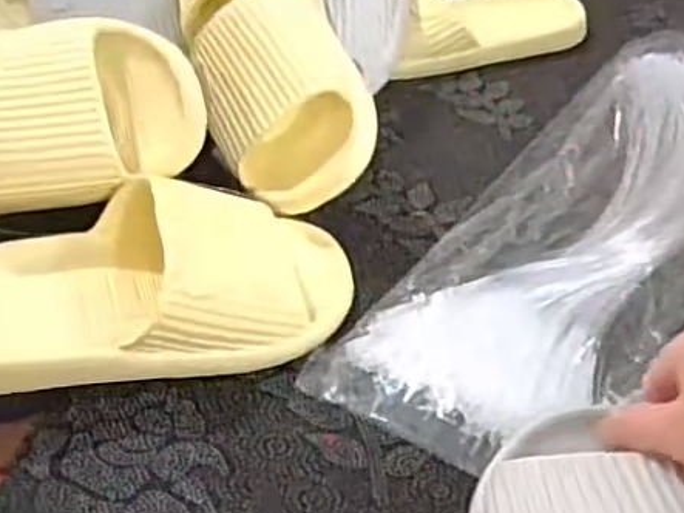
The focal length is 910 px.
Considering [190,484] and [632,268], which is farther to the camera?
[632,268]

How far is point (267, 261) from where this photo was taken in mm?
502

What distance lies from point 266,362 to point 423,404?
3.33 inches

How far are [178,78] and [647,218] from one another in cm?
31.4

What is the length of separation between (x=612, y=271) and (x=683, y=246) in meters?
0.064

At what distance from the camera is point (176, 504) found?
1.417 ft

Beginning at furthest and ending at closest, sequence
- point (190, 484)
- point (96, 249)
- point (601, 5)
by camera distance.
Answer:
1. point (601, 5)
2. point (96, 249)
3. point (190, 484)

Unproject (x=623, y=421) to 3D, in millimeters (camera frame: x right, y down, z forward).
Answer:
(126, 74, 406)

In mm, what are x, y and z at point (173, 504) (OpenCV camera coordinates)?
(-80, 118, 432)

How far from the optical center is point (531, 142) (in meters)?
0.661

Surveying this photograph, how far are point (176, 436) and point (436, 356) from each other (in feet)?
0.465

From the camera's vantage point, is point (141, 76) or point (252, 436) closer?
point (252, 436)

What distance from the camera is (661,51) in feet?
2.375

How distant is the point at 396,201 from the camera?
62.0cm

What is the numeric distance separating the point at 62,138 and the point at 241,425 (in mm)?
179

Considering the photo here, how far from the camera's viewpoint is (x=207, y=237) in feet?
1.575

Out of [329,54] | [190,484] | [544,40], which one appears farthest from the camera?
[544,40]

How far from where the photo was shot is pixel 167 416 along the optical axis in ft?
1.544

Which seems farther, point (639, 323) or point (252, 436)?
point (639, 323)

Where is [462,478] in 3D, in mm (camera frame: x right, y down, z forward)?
(59, 108, 441)

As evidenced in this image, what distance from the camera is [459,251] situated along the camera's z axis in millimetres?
564

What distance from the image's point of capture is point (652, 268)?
21.99 inches

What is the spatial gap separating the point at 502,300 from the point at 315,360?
0.114 meters
